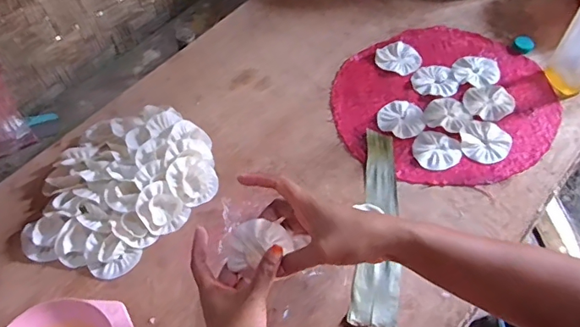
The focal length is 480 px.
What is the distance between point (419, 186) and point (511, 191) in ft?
0.421

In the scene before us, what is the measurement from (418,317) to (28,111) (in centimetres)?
77.5

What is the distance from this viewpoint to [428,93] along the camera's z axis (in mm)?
805

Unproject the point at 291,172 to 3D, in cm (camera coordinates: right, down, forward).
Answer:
(0.2, 1.4, 70.0)

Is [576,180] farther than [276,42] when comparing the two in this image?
Yes

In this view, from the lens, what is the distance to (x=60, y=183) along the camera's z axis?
2.267ft

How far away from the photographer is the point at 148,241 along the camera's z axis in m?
0.656

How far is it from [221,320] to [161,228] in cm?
26.6

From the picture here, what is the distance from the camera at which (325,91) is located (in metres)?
0.819

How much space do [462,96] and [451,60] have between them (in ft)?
0.261

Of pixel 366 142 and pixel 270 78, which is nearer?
pixel 366 142

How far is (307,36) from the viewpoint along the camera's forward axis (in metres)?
0.903

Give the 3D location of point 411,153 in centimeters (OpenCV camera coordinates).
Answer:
(18.6, -1.4, 73.6)

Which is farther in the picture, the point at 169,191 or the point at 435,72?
the point at 435,72

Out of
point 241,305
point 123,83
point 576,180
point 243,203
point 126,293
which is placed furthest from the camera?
point 576,180

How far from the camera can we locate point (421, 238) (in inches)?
16.75

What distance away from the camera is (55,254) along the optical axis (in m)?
0.640

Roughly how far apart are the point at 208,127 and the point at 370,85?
0.285 m

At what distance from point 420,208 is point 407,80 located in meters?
0.253

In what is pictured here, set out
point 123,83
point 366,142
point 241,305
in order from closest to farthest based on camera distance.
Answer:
1. point 241,305
2. point 366,142
3. point 123,83

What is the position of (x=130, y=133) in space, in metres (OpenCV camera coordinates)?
(-0.246, -0.045, 0.737)

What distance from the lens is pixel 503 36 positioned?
873 mm

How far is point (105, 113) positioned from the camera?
2.625 ft
